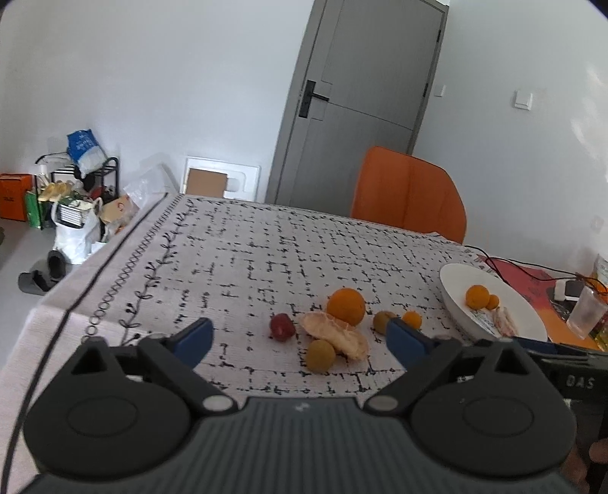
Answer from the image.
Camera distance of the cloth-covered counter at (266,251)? 38.2 centimeters.
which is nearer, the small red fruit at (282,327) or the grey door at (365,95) The small red fruit.
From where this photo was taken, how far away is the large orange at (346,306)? 27.0 centimeters.
